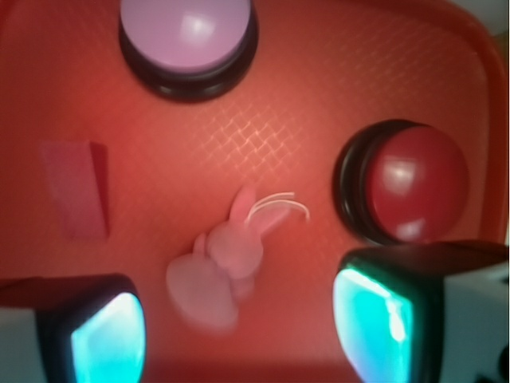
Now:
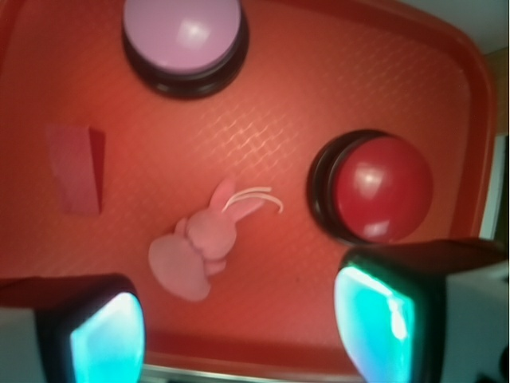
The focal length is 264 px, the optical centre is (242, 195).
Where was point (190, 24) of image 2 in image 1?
[192, 18]
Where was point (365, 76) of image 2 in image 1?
[383, 63]
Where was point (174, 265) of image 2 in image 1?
[197, 289]
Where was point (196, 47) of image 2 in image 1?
[202, 42]
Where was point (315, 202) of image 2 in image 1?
[344, 204]
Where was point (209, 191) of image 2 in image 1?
[227, 201]
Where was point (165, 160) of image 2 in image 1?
[175, 172]
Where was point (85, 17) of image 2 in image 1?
[75, 23]
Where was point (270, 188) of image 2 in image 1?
[293, 193]
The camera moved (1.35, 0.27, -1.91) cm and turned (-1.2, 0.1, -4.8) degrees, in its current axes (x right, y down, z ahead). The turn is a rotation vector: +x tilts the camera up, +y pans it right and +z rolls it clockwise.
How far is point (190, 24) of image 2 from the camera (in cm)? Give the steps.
Same point in image 1: (192, 18)
Lens distortion: too large to triangulate
Depth by eye ≈ 15.6 cm
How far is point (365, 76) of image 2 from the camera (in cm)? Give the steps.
Same point in image 1: (383, 63)
Lens distortion: too large to triangulate
Depth by eye ≈ 20.1 cm
